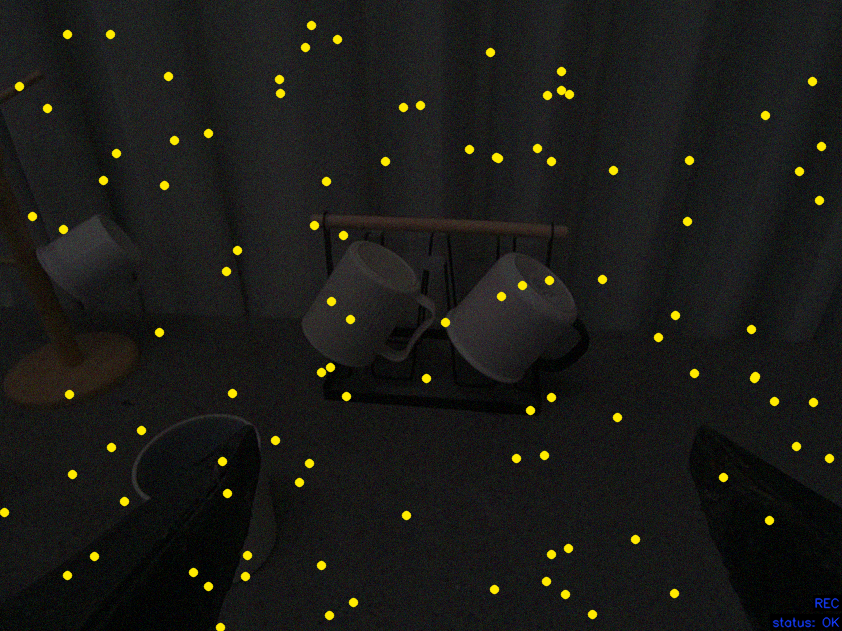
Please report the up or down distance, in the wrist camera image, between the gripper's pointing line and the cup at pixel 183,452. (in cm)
down 20.3 centimeters
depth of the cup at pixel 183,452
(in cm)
38.0 centimeters
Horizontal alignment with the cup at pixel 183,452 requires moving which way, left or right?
left
